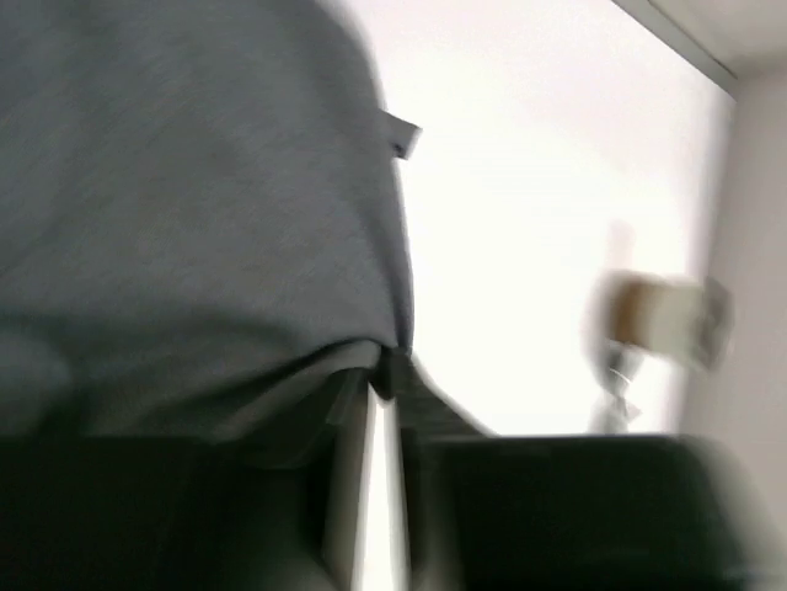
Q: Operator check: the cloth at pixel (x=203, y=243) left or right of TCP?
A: Left, judging by the image.
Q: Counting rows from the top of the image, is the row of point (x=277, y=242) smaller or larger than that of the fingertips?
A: The row number is smaller for point (x=277, y=242).
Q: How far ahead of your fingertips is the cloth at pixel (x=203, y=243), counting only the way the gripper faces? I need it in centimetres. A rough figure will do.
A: The cloth at pixel (x=203, y=243) is 4 centimetres ahead.
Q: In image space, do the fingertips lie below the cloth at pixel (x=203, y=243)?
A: Yes.
